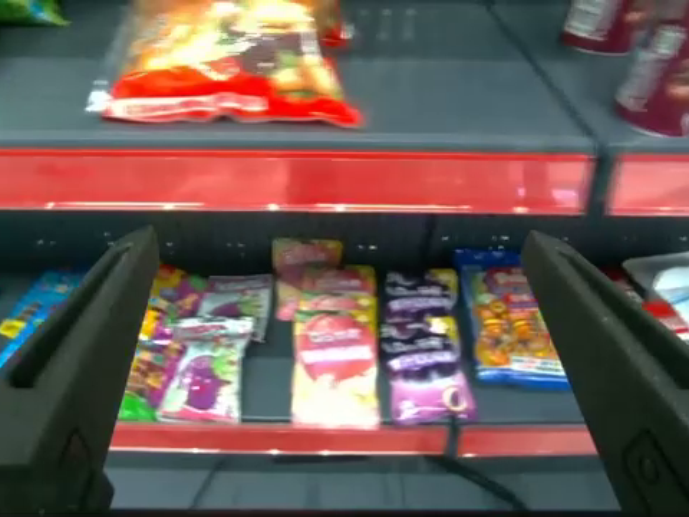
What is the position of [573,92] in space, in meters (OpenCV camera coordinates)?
(0.174, -0.127, 0.380)

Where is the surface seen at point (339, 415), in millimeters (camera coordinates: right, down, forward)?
(-8, 203, 606)

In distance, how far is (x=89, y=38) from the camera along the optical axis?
1.384 ft

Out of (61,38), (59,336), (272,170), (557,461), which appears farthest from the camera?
(557,461)

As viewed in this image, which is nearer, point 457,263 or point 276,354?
point 276,354

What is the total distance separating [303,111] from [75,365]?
26.7 centimetres

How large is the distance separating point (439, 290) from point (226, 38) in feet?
1.725

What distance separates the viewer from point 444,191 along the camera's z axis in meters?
0.316

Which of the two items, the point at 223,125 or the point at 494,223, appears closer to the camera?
the point at 223,125

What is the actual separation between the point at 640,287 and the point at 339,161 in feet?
2.163

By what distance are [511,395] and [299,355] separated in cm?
28.8

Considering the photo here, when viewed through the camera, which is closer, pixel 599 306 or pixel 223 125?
pixel 599 306

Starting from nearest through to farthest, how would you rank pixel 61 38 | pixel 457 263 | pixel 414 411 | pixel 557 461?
pixel 61 38 < pixel 414 411 < pixel 457 263 < pixel 557 461

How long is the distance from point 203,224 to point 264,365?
9.66 inches

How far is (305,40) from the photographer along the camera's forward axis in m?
0.309

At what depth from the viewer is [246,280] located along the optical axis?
0.746 m

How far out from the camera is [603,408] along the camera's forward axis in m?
0.097

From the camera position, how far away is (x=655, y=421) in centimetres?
8.4

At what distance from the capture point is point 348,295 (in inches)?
28.20

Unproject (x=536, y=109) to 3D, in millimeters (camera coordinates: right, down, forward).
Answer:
(138, -108, 359)

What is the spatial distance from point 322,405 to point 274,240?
27.9 cm

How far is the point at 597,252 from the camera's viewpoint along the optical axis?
826 mm

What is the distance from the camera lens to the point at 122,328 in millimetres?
98
